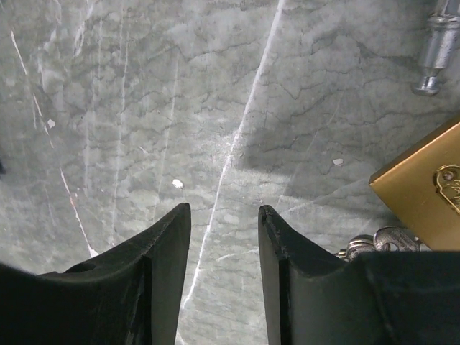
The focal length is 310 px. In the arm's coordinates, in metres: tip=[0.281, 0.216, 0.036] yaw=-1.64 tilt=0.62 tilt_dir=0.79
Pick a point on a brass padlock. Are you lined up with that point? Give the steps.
Brass padlock: pixel (456, 186)
Spot straight below the gripper: (249, 186)
Error right in the image ≈ 0.087 m
Error up in the image ≈ 0.030 m
Image right, in the arm's axes = (cos(yaw), sin(yaw)) = (cos(-1.64), sin(-1.64)) = (-0.069, -0.998)
Image up, in the arm's axes = (-sin(yaw), cos(yaw)) = (0.998, -0.069)
Move = error right * image right + error up * image up = 0.087 * (-0.069, -0.998) + 0.030 * (0.998, -0.069) = (0.024, -0.089) m
New position = tip + move = (0.281, 0.216) + (0.024, -0.089) = (0.305, 0.127) m
Distance to move = sqrt(0.024^2 + (-0.089)^2) = 0.092 m
Lined up (within 0.02 m)? 0.092 >= 0.02, so no
